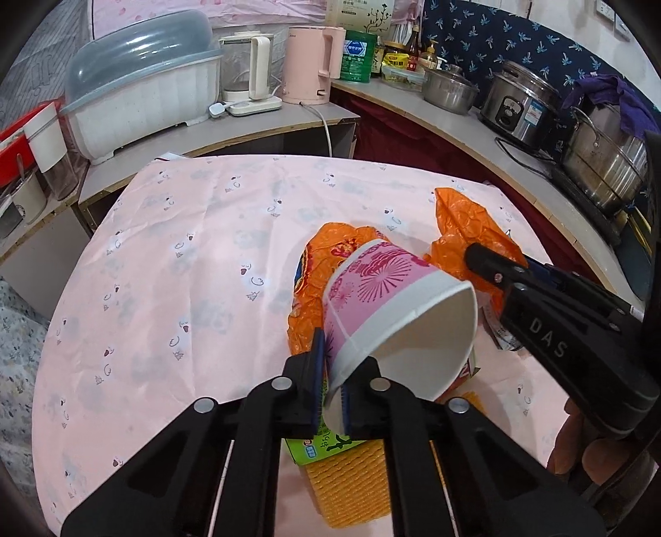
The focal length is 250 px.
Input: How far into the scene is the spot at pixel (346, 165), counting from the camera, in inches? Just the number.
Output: 14
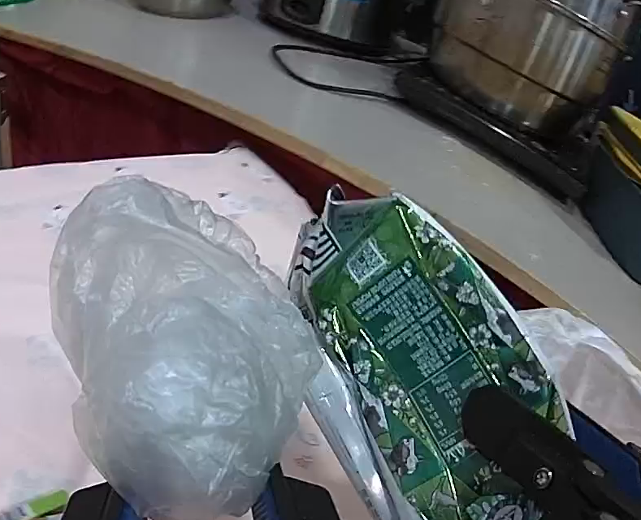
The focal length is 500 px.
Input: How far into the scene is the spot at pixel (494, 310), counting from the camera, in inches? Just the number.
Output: 6
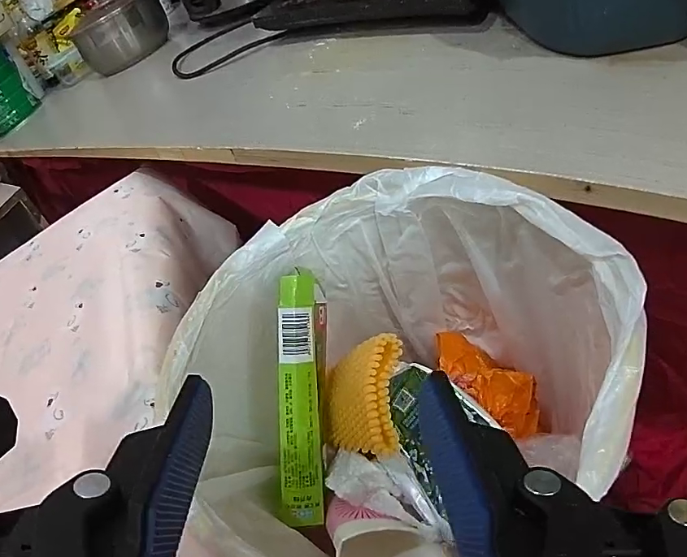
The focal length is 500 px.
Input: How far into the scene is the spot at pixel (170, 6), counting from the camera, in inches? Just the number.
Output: 40
